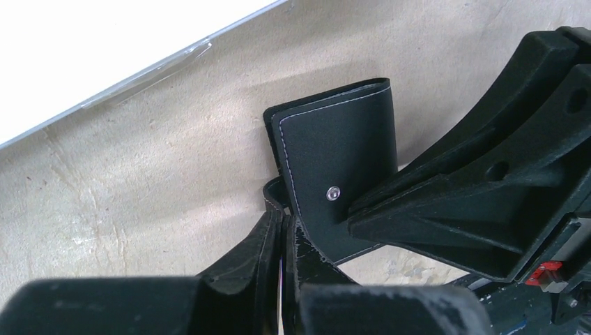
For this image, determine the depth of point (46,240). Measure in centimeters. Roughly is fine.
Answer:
15 cm or so.
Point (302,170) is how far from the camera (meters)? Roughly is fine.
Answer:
0.16 m or so.
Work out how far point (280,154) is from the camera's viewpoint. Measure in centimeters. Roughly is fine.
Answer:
I'd estimate 15 cm.
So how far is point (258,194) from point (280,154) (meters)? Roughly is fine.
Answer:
Roughly 0.04 m.
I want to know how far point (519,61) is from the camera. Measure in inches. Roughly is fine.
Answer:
Around 5 in.
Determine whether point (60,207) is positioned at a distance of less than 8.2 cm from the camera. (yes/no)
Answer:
no
